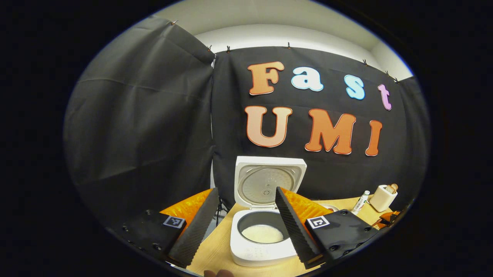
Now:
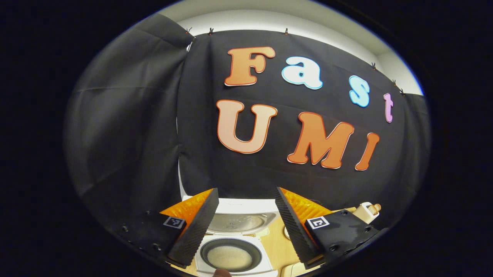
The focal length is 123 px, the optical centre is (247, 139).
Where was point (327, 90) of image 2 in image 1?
[327, 90]
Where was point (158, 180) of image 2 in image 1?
[194, 175]
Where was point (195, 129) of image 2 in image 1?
[228, 131]
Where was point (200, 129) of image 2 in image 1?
[232, 130]
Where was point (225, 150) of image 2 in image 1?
[254, 146]
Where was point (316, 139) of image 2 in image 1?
[325, 129]
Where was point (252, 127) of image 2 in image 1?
[275, 125]
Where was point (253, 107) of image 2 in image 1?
[274, 110]
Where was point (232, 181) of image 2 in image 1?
hidden
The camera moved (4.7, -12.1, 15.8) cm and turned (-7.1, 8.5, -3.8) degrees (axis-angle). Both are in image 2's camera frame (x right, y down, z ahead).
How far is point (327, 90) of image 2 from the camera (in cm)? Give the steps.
Match in image 1: (327, 90)
Lens distortion: too large to triangulate
Depth ~ 47.4 cm
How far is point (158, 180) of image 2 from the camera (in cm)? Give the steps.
Match in image 1: (194, 175)
Lens distortion: too large to triangulate
Depth ~ 55.6 cm
